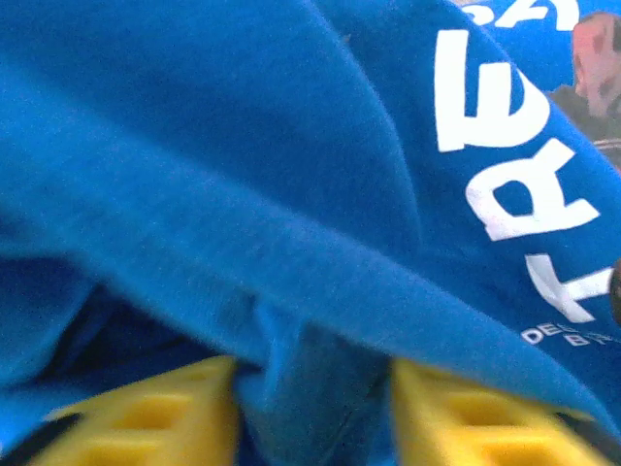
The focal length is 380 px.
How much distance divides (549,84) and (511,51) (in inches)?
0.79

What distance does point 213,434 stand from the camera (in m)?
0.068

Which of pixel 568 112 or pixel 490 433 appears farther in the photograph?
pixel 568 112

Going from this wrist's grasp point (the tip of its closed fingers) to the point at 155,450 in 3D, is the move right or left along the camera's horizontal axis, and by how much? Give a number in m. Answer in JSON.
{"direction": "left", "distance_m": 0.024}

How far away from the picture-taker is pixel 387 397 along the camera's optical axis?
93 millimetres

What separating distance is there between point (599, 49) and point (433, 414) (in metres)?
0.154

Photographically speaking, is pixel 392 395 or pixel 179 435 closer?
pixel 179 435

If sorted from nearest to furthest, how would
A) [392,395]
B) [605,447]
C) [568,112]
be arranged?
[605,447] < [392,395] < [568,112]

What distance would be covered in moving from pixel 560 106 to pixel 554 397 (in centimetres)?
12.5

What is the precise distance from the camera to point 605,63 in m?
0.141

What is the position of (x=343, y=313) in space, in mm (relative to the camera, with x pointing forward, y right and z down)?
(66, 5, 14)

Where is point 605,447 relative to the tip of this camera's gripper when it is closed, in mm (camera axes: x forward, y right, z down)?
(-38, 42, -3)

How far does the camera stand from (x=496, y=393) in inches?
2.76

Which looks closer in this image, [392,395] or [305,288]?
[305,288]

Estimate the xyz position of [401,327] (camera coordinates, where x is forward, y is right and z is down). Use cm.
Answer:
(6.7, 1.5, 1.7)

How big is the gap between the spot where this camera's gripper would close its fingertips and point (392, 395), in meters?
0.019

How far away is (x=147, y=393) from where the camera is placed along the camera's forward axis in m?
0.071

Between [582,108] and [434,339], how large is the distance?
131mm

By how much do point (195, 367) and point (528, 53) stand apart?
0.538ft

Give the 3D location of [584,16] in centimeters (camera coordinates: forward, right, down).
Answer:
(14.6, 10.5, -8.3)

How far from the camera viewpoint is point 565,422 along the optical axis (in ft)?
0.200

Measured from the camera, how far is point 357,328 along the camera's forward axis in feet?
0.219

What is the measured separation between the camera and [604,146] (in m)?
0.144

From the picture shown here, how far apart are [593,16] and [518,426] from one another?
0.160 metres

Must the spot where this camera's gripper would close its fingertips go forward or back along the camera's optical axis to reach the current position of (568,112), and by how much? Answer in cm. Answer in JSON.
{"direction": "forward", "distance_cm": 5.3}

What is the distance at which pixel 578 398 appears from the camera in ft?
0.211

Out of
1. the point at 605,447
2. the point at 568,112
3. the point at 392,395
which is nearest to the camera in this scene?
the point at 605,447
